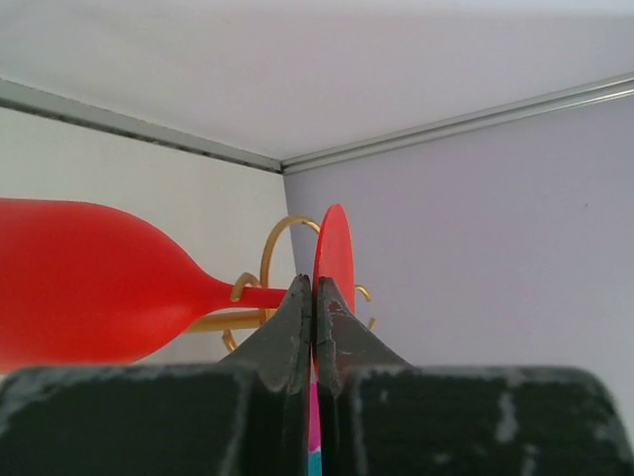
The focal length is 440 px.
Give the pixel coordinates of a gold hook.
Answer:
[275,236]

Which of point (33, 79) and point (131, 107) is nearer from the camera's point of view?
point (33, 79)

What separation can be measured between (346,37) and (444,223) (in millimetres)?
489

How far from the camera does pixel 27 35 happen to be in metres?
0.38

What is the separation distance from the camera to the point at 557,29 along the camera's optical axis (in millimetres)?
508

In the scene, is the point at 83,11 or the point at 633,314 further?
the point at 633,314

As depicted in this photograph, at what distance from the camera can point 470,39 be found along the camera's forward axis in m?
0.50

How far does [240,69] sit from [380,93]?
0.779 feet

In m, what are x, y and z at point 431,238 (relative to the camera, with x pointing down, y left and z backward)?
(0.001, -0.228, -0.868)

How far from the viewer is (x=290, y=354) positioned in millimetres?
82

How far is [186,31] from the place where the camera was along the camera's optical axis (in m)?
0.41

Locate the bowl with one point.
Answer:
(60,281)

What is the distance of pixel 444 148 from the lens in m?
0.85

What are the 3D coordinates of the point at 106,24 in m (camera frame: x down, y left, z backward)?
(-0.188, 0.185, -0.379)

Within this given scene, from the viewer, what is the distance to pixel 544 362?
783mm

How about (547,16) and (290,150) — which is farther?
(290,150)

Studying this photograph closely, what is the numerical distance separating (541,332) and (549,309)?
4.5 centimetres

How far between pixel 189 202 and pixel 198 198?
0.02 m

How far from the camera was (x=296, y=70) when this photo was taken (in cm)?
52.4
